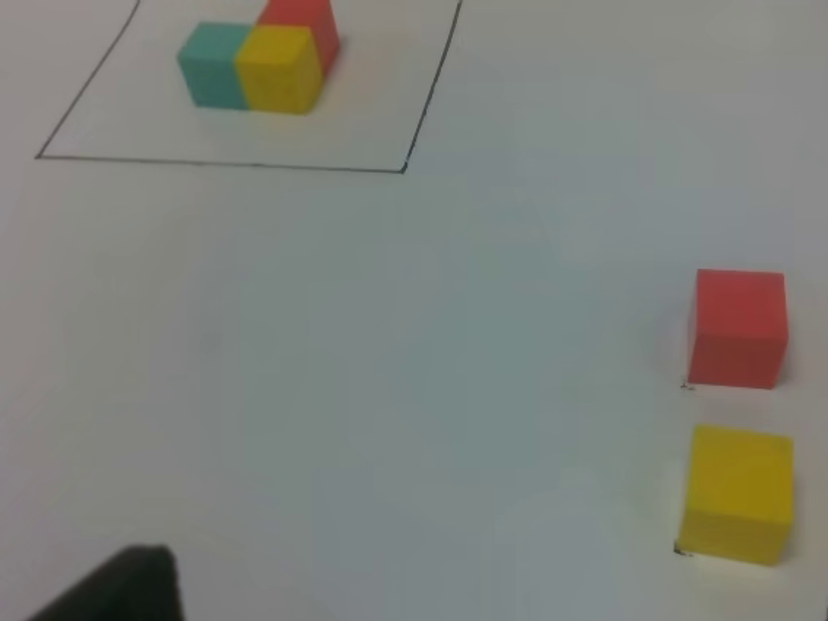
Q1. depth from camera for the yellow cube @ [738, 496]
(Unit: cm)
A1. The z-distance from the camera to the yellow cube @ [738, 496] is 35.4 centimetres.

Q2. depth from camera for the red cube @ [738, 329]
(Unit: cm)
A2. The z-distance from the camera to the red cube @ [738, 329] is 40.5 centimetres.

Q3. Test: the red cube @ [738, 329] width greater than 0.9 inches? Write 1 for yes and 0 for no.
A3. 1

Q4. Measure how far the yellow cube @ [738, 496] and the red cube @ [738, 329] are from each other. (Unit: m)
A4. Between the yellow cube @ [738, 496] and the red cube @ [738, 329], the distance is 0.086 metres.

